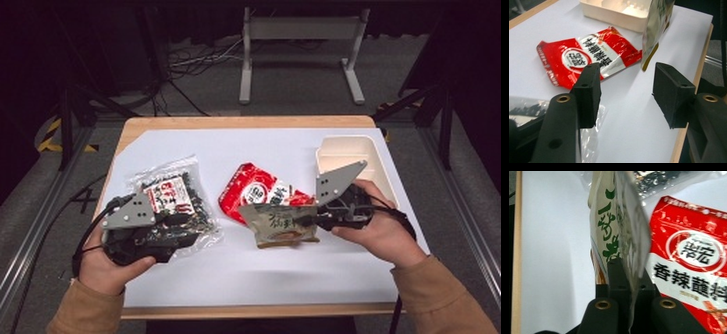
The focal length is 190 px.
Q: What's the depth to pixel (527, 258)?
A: Maybe 26.1cm.
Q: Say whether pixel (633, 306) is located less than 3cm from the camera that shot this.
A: No.
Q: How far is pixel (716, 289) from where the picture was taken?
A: Pixel (716, 289) sits about 26.9cm away.
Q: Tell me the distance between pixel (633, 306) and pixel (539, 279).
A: That's roughly 20.6cm.
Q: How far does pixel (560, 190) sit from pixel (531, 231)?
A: I'd say 9.0cm.
